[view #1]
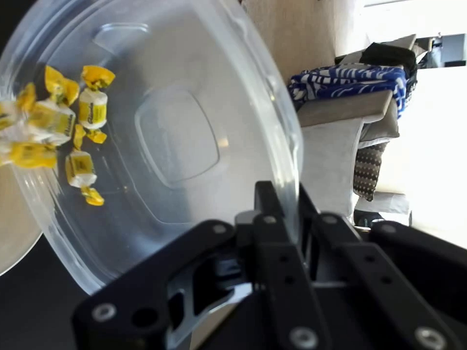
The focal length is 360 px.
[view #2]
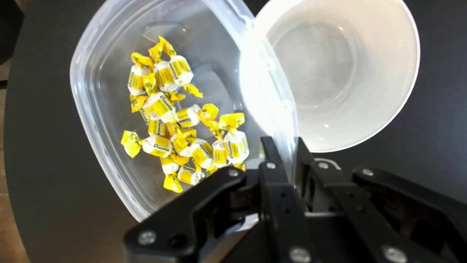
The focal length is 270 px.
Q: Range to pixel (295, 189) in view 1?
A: Looks like 0.153 m.
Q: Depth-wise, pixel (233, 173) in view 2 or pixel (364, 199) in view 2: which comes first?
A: Closer: pixel (364, 199) in view 2
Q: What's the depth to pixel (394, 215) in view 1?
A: That's 2.817 m.
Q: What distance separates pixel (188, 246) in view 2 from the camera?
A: 0.086 m or so.
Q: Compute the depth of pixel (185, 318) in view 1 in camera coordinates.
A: Estimated at 0.105 m.
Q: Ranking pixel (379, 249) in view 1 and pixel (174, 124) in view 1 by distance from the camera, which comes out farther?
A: Pixel (174, 124) in view 1 sits farther back.
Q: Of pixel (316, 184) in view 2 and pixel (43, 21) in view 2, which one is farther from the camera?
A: The farther one is pixel (43, 21) in view 2.
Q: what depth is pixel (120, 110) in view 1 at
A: The camera is 0.226 m from pixel (120, 110) in view 1.
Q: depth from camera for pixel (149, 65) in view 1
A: 0.211 m.
